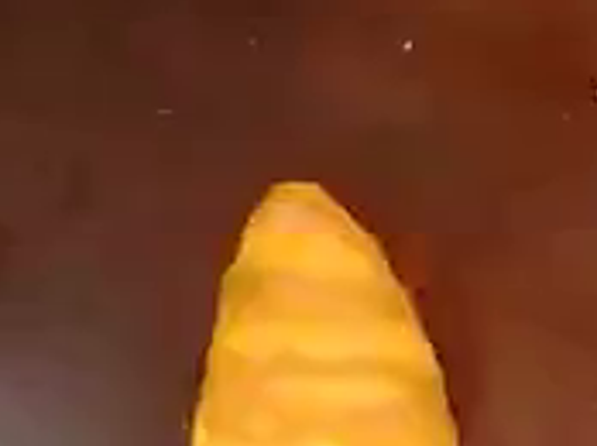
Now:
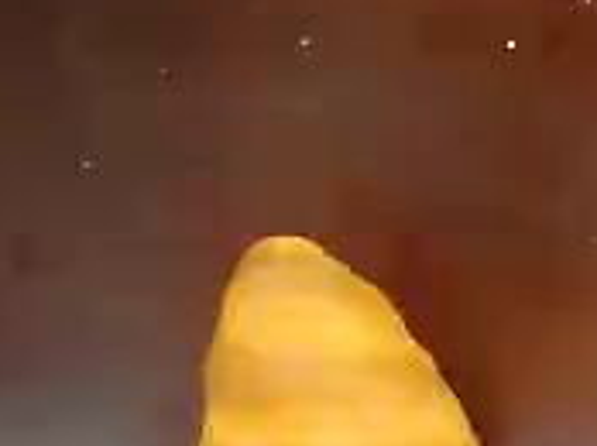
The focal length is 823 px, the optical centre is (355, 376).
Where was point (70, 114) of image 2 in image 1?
[153, 59]
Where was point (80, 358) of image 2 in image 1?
[104, 298]
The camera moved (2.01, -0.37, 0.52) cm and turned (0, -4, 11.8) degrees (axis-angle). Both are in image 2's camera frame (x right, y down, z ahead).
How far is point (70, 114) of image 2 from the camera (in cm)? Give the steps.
Match in image 1: (153, 59)
Lens distortion: small
Corrected for the turn = (153, 59) rotated by (0, 4, -11.8) degrees = (153, 106)
Disparity in x = 153 − 70 = 83 px
Pixels from centre = 153 − 355 = -202 px
Depth = (focal length × move right − pixels from centre × move ahead) ÷ disparity = (823 × 2.01 − (-202) × 0.52) ÷ 83 = (1654.23 − (-105.04)) ÷ 83 = 1759.27 ÷ 83 = 21.2 cm
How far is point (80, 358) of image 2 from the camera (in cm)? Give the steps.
Match in image 1: (104, 298)
Lens distortion: small
Corrected for the turn = (104, 298) rotated by (0, 4, -11.8) degrees = (155, 346)
Disparity in x = 155 − 80 = 75 px
Pixels from centre = 155 − 355 = -200 px
Depth = (focal length × move right − pixels from centre × move ahead) ÷ disparity = (823 × 2.01 − (-200) × 0.52) ÷ 75 = (1654.23 − (-104)) ÷ 75 = 1758.23 ÷ 75 = 23.4 cm
